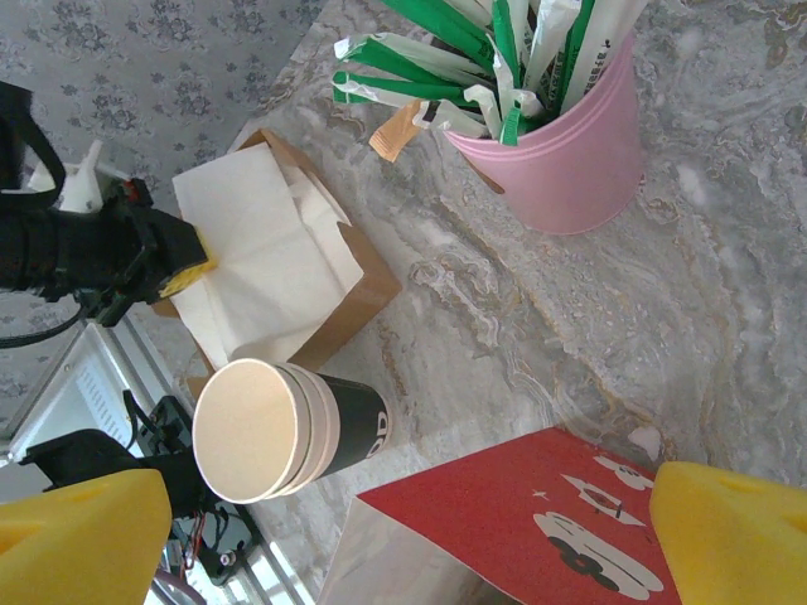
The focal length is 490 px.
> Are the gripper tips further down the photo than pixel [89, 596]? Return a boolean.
False
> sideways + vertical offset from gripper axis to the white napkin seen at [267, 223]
Left: 12.8 cm / down: 5.7 cm
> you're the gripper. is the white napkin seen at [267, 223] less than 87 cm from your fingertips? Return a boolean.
True
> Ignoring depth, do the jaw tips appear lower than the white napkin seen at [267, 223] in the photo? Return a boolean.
True
